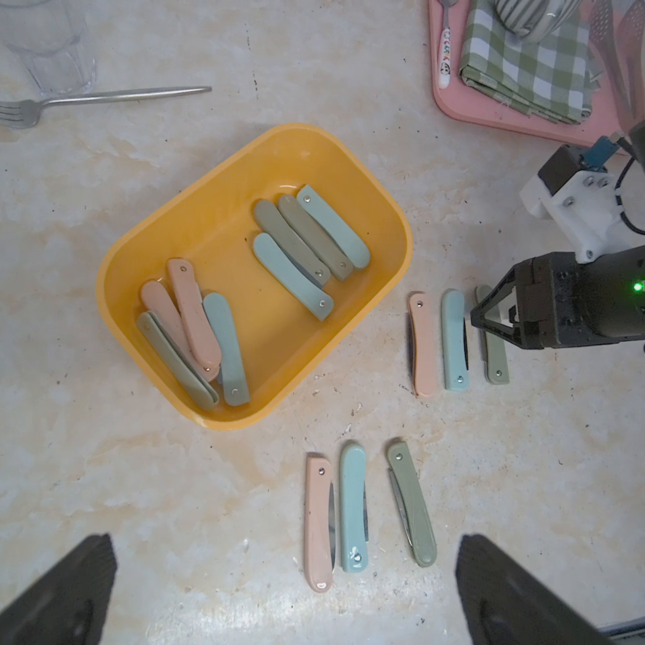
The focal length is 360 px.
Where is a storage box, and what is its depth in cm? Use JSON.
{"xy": [227, 184], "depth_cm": 31.8}
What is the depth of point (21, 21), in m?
0.28
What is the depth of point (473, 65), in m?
0.43
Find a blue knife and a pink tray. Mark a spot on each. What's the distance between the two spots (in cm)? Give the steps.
Blue knife: pixel (454, 341), depth ≈ 35.9 cm
Pink tray: pixel (451, 106), depth ≈ 42.6 cm
Difference in the image plane ≈ 26.0 cm
Depth difference = 42.6 - 35.9 = 6.7 cm
Distance = √(difference in the image plane² + depth difference²) = √(26.0² + 6.7²) = 26.8 cm
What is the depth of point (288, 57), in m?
0.41
